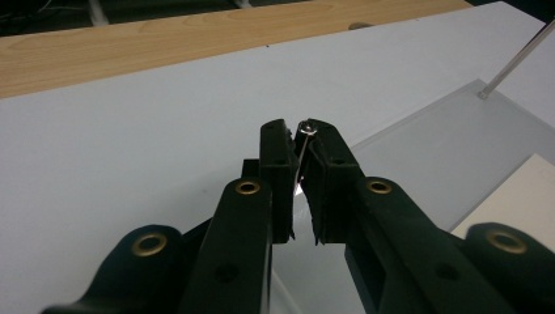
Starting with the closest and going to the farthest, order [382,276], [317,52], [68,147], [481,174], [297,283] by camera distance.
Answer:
[382,276]
[297,283]
[68,147]
[481,174]
[317,52]

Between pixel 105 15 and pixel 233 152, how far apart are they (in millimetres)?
1610

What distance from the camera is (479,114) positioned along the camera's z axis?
0.226 metres

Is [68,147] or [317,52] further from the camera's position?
[317,52]

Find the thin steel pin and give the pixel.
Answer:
(303, 153)

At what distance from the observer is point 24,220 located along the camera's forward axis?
11.9cm

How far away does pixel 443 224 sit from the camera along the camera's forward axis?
0.503 ft

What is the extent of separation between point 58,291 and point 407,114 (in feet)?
0.730

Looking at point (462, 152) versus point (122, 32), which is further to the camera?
point (122, 32)

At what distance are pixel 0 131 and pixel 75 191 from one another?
0.056 metres

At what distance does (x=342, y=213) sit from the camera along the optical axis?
0.085 metres

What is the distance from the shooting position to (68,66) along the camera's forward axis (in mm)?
208

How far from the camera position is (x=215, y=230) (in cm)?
6.1

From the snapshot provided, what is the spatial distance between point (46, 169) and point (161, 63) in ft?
0.409

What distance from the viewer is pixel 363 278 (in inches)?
2.88

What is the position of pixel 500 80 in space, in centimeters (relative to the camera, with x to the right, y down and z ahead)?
(17.1, -5.9, 21.6)

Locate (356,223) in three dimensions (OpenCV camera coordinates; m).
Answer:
(0.022, 0.018, 0.078)

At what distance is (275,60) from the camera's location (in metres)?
0.222
